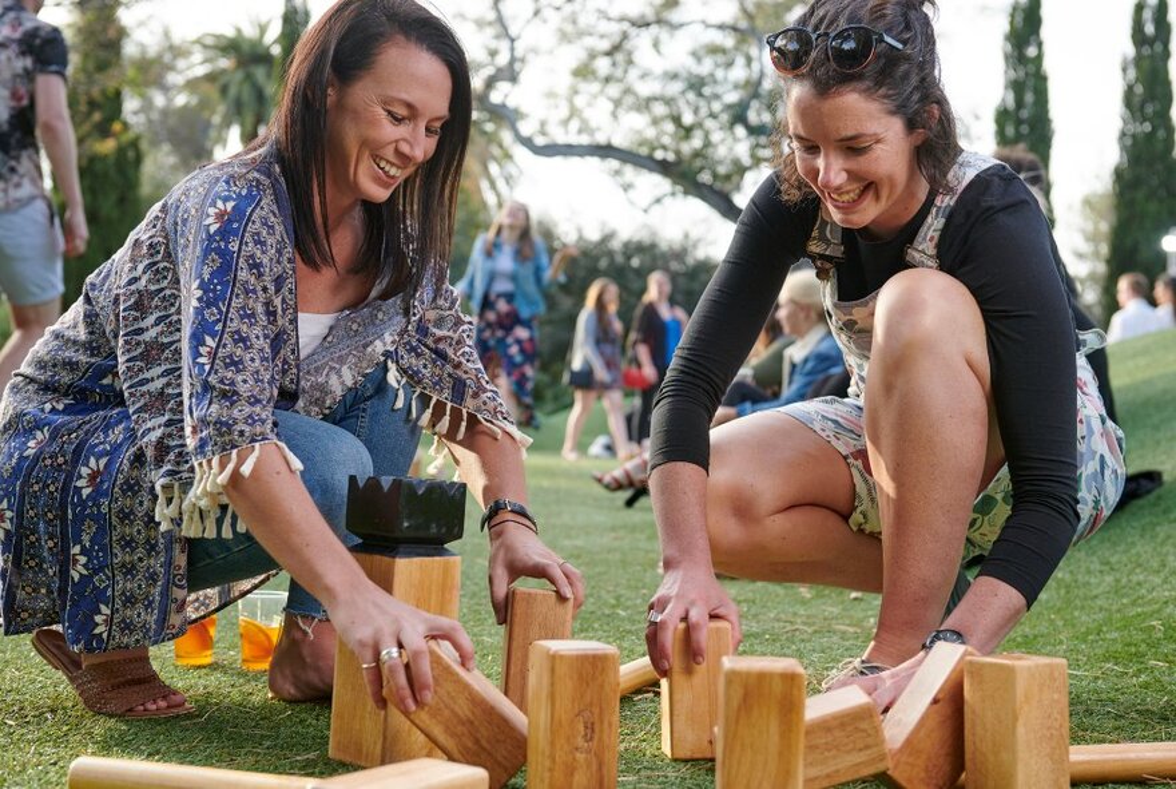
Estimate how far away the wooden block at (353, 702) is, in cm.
187.5
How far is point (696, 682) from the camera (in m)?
1.986
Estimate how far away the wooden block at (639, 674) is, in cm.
245.9
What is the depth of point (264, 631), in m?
2.840
